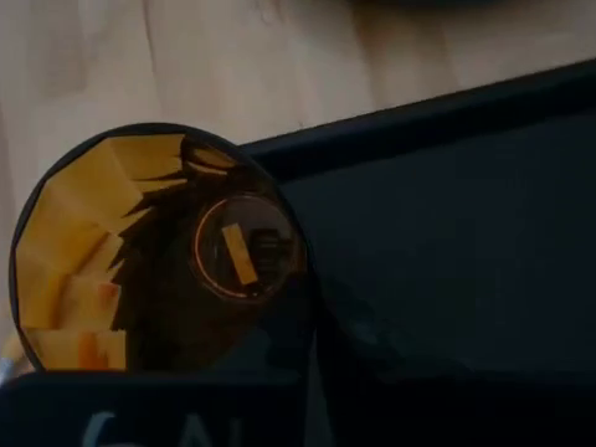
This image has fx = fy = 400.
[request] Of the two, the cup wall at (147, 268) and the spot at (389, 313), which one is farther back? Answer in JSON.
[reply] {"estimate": "spot at (389, 313)"}
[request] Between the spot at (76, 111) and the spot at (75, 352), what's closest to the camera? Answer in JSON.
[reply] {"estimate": "spot at (75, 352)"}
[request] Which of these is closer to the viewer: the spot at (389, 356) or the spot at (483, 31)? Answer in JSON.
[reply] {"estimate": "spot at (389, 356)"}
